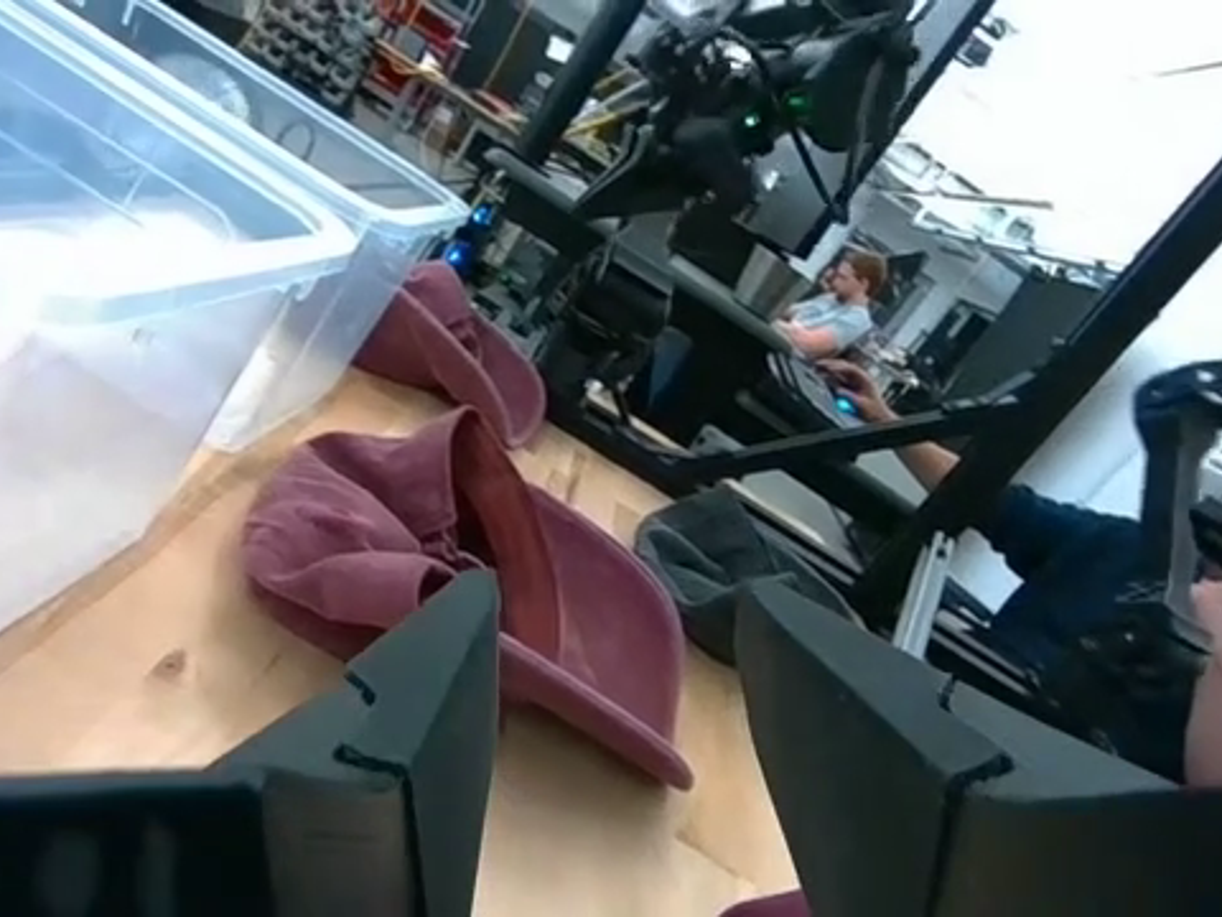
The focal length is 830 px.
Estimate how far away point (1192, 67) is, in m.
3.660
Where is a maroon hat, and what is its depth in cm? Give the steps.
Position in the image: (385, 513)
Edges: (270, 480), (681, 640)
Size in pixels = √((681 - 270)² + (640 - 480)²) = 441 px
True size ≈ 22.0 cm
Depth = focal length × true size / size in pixels = 830 × 22.0 / 441 = 41.4 cm
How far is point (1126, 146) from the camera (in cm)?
387.6
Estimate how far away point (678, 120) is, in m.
0.571
